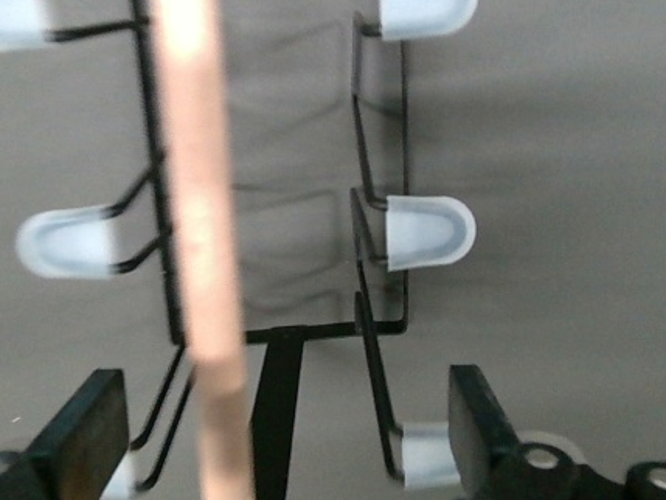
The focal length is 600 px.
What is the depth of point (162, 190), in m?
0.324
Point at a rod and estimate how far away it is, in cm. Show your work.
Location: (194, 179)
Edges: (168, 178), (230, 174)
Size in pixels = sqrt((230 - 168)^2 + (178 - 174)^2) = 62 px
Real size ≈ 1.3 cm
Distance from the camera = focal length * real size / size in pixels = 600 * 1.3 / 62 = 12.6 cm
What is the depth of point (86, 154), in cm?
31.9
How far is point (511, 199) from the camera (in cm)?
32.3
